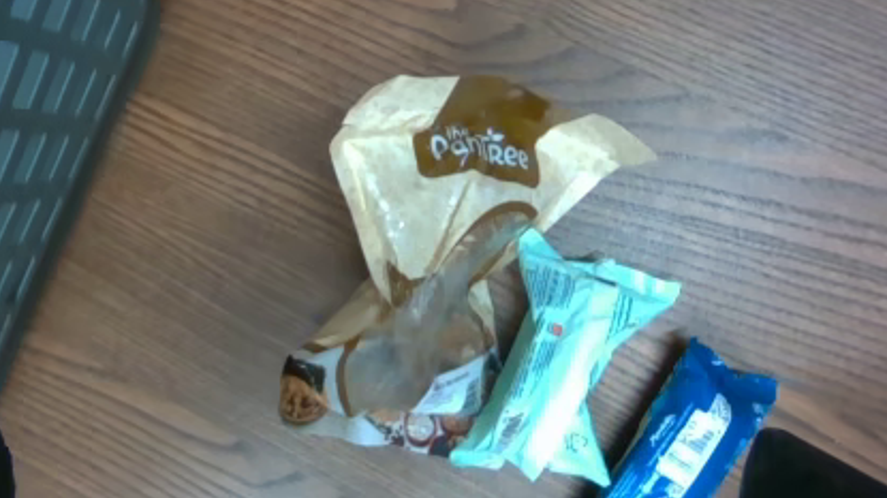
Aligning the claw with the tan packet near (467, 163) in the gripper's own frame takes 4 cm right and 4 cm down.
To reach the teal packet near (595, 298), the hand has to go right.
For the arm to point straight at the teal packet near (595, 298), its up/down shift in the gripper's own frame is 11 cm down.
